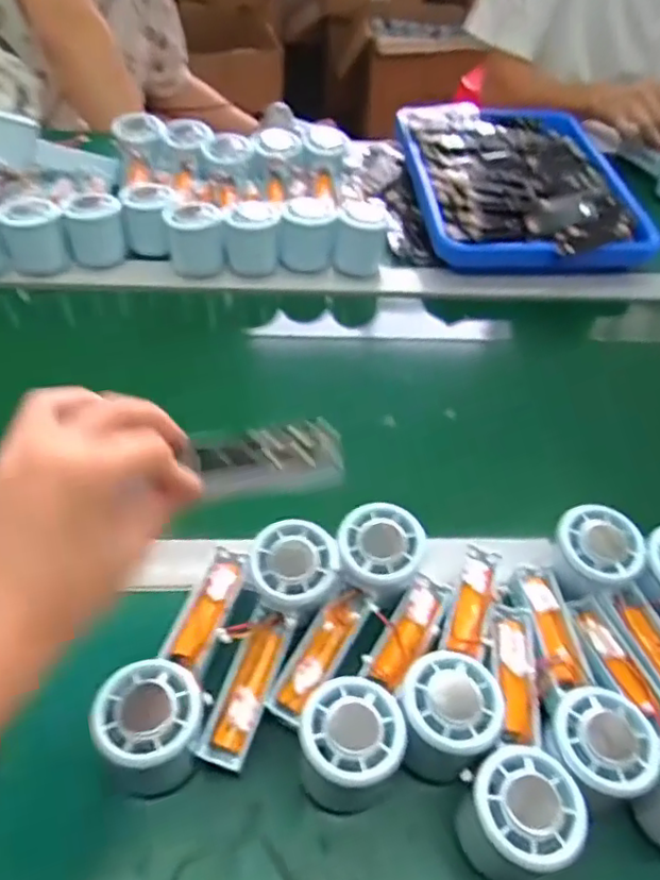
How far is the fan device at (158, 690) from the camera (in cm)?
40.0
